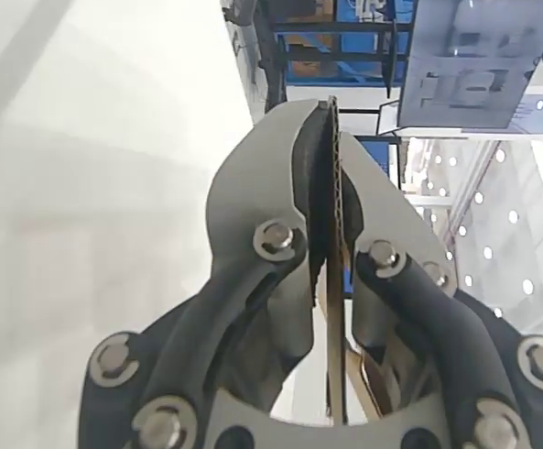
please estimate depth for the spot at pixel (x=55, y=70)
(Unit: centimeters) Return JSON.
=> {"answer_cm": 16.2}
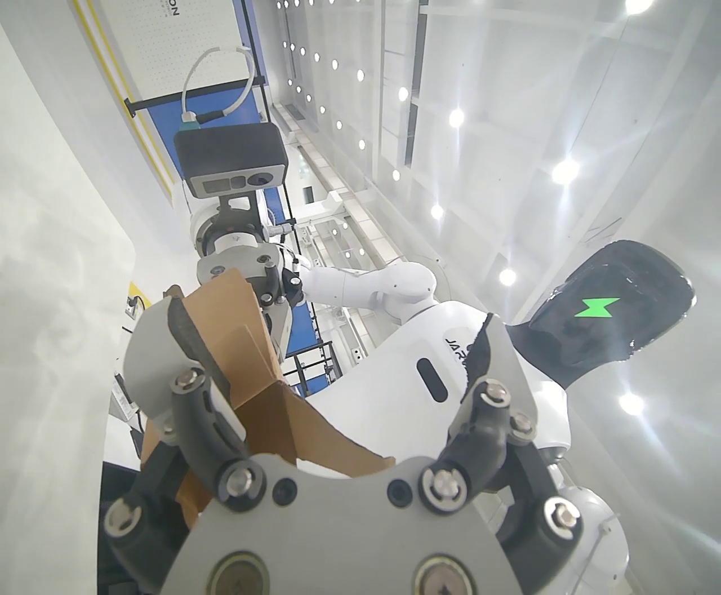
please estimate depth for the spot at pixel (x=441, y=76)
(Unit: centimeters) Return JSON.
=> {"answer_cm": 412.5}
